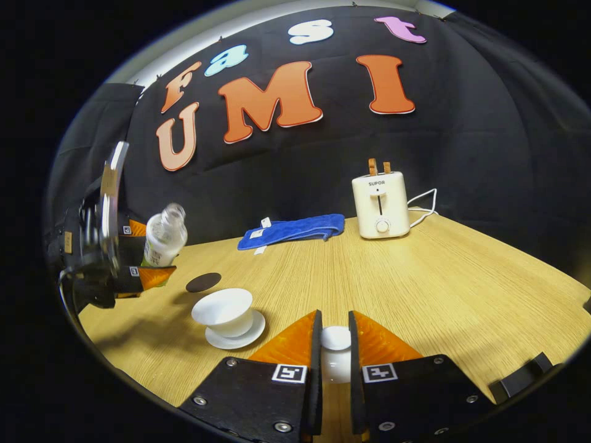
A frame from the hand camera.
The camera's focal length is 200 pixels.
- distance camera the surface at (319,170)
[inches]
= 26.4
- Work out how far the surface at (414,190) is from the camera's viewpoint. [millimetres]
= 601
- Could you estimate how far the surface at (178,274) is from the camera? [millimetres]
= 517
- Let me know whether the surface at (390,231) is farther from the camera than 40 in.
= No
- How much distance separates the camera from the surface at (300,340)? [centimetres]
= 10.1
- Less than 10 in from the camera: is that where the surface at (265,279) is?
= No
